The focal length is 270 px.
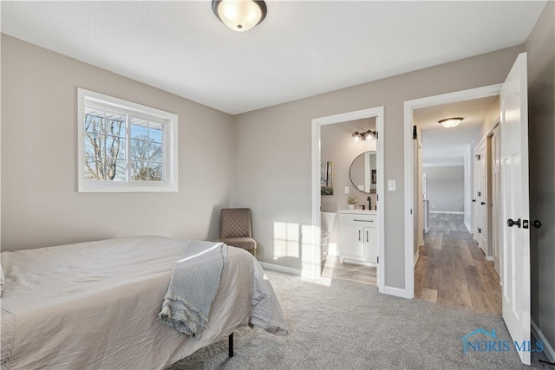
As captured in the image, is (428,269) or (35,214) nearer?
(35,214)

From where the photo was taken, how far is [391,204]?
296 cm

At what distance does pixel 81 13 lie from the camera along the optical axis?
75.4 inches

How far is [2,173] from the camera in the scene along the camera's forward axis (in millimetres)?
2111

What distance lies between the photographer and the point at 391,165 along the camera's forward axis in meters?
2.97

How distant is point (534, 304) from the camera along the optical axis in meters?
2.10

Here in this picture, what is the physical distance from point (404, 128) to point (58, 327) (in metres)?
3.13

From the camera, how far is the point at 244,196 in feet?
13.9

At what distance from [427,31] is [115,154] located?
325cm

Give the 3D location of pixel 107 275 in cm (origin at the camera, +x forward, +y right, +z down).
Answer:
(142, -90, 49)

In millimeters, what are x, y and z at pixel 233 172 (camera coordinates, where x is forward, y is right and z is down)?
(4379, -719, -214)

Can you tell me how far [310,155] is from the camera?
3.62m

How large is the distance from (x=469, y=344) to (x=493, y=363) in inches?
8.4

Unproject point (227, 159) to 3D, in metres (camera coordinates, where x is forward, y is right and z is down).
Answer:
(4.30, -0.81, -0.41)

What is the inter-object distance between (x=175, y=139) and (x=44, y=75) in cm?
140

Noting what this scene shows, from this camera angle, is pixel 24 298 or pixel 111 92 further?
pixel 111 92

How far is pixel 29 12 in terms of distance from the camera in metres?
1.91

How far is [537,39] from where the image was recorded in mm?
2021

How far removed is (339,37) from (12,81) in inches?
106

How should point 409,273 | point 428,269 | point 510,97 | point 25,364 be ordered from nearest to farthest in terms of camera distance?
point 25,364, point 510,97, point 409,273, point 428,269

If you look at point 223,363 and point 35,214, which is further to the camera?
point 35,214

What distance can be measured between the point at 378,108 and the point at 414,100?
0.37 meters

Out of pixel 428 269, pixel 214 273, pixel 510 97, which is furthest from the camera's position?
pixel 428 269
